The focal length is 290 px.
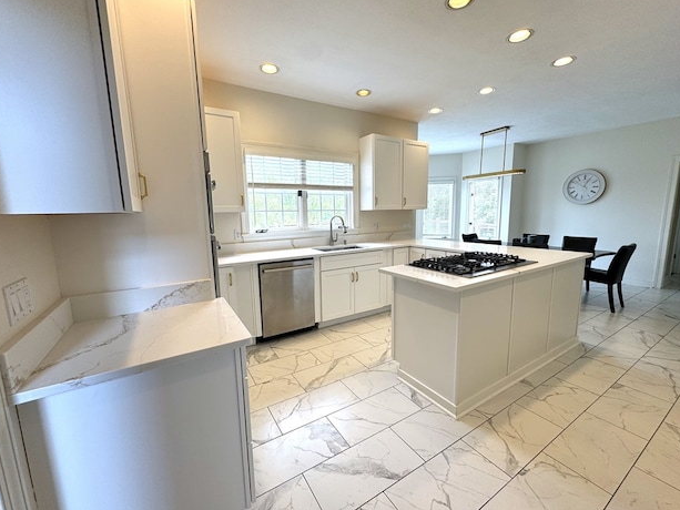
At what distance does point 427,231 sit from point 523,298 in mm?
5418

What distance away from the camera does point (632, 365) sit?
8.10ft

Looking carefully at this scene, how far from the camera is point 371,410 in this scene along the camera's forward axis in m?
1.97

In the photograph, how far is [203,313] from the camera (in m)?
1.38

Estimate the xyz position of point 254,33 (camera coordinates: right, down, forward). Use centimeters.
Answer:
(-63, -162, 213)

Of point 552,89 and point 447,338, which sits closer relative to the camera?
point 447,338

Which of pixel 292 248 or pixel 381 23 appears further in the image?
pixel 292 248

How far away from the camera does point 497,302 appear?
1970 millimetres

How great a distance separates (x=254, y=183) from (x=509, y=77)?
2826 millimetres

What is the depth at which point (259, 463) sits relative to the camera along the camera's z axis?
1567mm

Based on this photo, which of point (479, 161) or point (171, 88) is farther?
point (479, 161)

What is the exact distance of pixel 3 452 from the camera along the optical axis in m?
0.78

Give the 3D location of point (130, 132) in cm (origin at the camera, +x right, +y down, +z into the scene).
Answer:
(-88, -51, 121)

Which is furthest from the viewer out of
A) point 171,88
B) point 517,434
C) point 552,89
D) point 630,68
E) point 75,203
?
point 552,89

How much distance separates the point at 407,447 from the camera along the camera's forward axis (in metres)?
1.66

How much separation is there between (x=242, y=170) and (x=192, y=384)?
229cm

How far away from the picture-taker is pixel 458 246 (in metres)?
3.59

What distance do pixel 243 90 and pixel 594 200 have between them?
5988 mm

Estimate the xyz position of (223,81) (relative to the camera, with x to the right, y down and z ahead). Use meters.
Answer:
(-1.17, -1.74, 2.92)

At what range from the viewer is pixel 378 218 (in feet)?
13.9

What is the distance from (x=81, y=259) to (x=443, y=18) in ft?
8.43

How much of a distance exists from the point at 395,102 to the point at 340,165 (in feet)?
3.29

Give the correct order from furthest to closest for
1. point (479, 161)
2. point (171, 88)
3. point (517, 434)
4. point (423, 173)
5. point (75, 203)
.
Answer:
point (479, 161) > point (423, 173) > point (517, 434) > point (171, 88) > point (75, 203)
